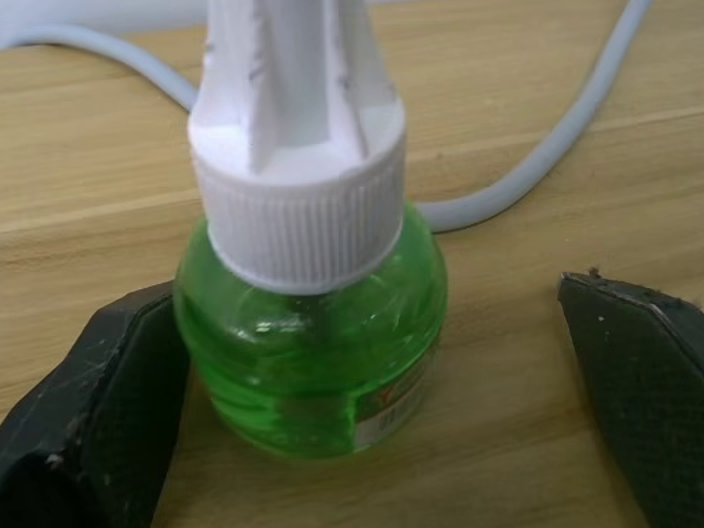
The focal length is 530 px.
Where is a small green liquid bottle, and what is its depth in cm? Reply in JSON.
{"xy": [310, 346], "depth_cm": 6.4}
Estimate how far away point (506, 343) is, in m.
0.101
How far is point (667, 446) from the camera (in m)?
0.068
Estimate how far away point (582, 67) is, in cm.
16.0
